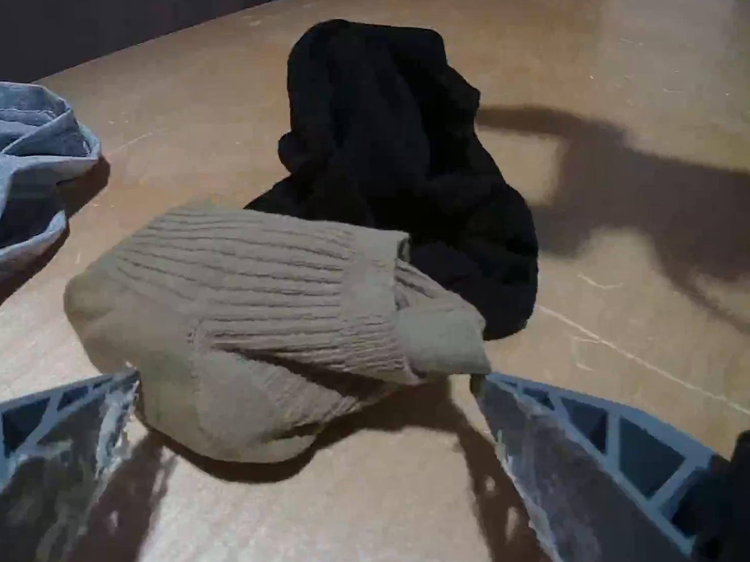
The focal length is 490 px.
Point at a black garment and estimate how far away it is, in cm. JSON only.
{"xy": [404, 162], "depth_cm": 15.7}
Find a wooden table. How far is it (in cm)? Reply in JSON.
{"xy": [655, 80], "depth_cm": 33.5}
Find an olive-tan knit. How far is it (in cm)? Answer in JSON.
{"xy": [264, 323], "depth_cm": 11.3}
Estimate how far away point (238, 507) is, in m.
0.122
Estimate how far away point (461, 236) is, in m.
0.170
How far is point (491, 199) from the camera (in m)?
0.170
